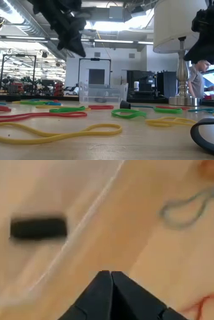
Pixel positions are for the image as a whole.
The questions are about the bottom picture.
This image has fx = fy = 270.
For a 5.4 cm opening, is the small black block at (39,227) narrow enough? True or false?
Answer:
True.
How far does the small black block at (39,227) extend at its longest?
Answer:
Approx. 6.0 cm.
